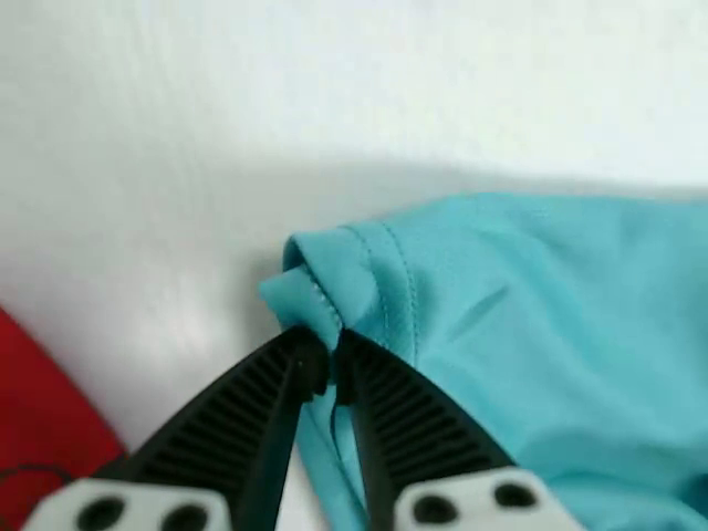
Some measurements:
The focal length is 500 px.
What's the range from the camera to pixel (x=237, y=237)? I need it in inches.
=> The depth is 5.9 inches.
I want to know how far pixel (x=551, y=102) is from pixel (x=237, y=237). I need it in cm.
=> Roughly 9.5 centimeters in a straight line.
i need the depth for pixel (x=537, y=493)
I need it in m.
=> It's roughly 0.073 meters from the lens.
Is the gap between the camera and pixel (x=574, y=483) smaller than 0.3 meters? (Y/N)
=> Y
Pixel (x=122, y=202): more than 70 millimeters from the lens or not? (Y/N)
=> Y
